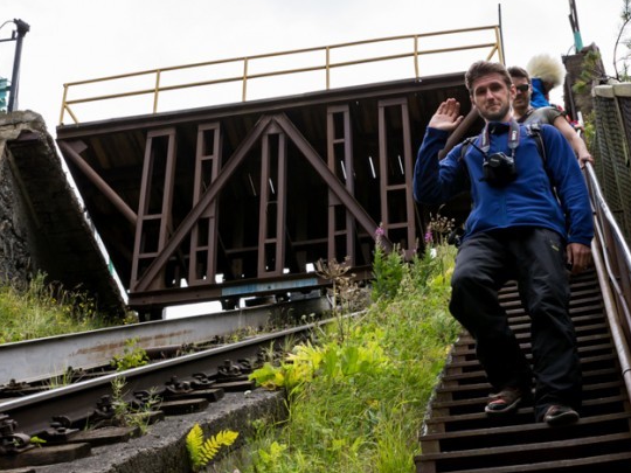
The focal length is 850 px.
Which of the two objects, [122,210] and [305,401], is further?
[122,210]

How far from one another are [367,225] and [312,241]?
7.50ft

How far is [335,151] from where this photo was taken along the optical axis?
15.0 m

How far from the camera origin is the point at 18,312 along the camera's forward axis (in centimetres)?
1022

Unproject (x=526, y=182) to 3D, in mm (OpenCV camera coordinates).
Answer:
(996, -254, 4005)

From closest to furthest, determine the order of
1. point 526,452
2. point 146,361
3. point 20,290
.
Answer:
1. point 526,452
2. point 146,361
3. point 20,290

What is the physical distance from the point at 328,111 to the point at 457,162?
9.88 metres

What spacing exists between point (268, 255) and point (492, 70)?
1167cm

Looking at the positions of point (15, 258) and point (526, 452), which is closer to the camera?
point (526, 452)

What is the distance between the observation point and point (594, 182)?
19.0 ft

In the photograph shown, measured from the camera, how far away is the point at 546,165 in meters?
4.10

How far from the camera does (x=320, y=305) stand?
1326cm

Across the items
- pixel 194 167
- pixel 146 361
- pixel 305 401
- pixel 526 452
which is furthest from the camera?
pixel 194 167

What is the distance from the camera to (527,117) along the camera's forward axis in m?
5.84

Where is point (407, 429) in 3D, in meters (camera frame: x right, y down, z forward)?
(0.49, 1.02, 4.52)

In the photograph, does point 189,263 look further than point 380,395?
Yes

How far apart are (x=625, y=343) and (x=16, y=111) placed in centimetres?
1133

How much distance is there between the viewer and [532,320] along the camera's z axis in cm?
368

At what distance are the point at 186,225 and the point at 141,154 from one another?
243 cm

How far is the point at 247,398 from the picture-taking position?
16.5ft

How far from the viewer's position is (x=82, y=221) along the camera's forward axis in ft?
46.2

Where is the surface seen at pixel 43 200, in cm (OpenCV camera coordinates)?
(-438, -59, 1386)

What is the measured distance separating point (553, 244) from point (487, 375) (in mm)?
656
